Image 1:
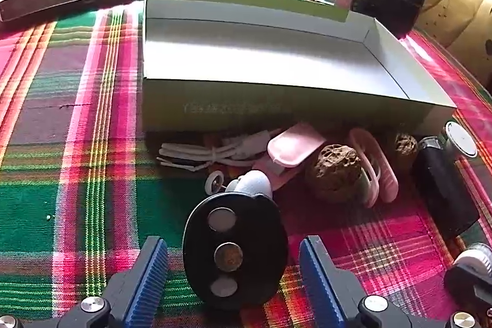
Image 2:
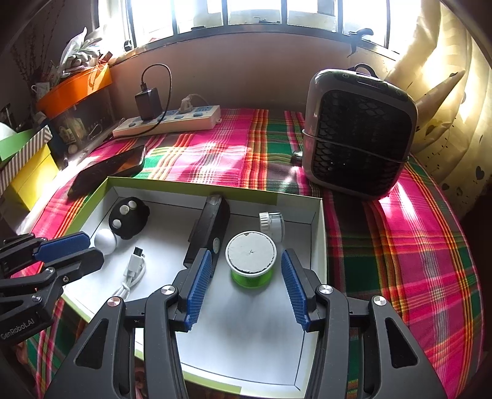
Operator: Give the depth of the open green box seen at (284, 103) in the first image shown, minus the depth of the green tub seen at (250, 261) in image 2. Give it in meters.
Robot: 0.049 metres
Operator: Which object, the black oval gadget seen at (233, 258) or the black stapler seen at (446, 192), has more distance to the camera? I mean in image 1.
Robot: the black stapler
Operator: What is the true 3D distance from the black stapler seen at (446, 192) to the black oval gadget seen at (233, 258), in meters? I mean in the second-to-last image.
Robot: 0.142 metres
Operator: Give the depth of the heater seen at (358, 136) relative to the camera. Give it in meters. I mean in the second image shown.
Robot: 0.142 metres
